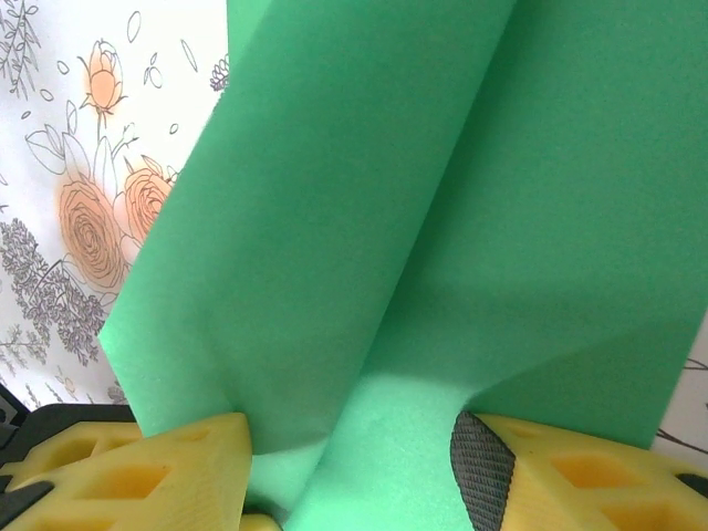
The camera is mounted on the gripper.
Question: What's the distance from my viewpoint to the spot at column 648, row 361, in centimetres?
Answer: Approximately 6.9 centimetres

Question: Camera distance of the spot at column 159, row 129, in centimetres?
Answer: Approximately 11.6 centimetres

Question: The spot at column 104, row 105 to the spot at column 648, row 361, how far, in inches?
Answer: Approximately 5.9 inches

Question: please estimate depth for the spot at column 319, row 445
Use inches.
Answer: Approximately 3.8 inches

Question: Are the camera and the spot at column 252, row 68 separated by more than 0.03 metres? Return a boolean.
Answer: True

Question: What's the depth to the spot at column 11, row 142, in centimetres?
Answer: Approximately 16.4 centimetres

